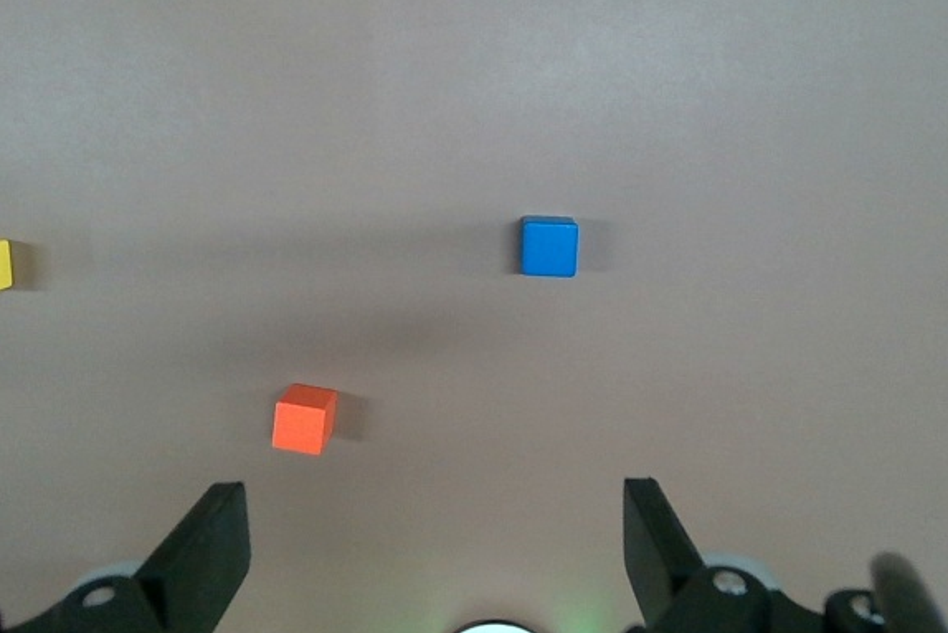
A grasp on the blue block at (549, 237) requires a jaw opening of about 49 mm.
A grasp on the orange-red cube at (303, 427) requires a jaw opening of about 56 mm.
